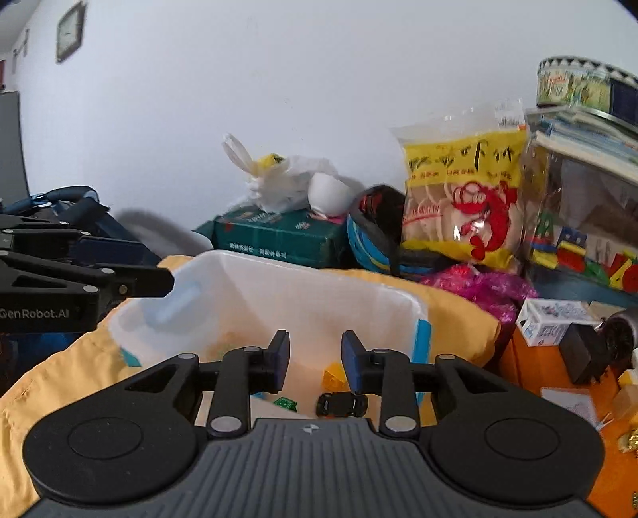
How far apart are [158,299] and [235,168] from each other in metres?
0.56

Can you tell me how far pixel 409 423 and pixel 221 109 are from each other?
0.81 meters

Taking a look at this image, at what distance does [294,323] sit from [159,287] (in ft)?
0.73

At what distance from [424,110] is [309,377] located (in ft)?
1.74

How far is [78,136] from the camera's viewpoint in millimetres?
901

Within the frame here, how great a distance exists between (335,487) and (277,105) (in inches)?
28.84

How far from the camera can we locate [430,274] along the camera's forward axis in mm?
477

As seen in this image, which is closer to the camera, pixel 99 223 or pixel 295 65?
pixel 295 65

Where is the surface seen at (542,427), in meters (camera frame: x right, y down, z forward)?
(0.049, 0.034, 0.043)

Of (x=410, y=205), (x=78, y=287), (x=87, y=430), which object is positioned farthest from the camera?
(x=410, y=205)

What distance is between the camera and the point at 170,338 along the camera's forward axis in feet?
1.01

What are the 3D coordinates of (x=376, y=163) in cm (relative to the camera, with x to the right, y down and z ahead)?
(13.3, -22.8, 61.7)

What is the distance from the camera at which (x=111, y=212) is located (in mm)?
1027

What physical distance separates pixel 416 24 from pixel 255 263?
556 millimetres

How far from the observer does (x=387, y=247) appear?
48.8 centimetres

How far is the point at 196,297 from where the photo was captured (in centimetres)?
34.8

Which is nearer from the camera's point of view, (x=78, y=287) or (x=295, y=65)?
(x=78, y=287)

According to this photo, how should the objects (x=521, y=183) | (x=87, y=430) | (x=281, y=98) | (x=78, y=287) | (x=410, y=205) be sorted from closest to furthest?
(x=87, y=430) → (x=78, y=287) → (x=521, y=183) → (x=410, y=205) → (x=281, y=98)

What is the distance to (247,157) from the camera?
0.51 meters

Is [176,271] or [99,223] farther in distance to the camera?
[99,223]

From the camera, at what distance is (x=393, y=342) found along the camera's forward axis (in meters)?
0.30

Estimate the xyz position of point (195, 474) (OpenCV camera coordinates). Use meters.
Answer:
(-0.021, 0.035, 0.039)

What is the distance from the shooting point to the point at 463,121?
0.46 meters
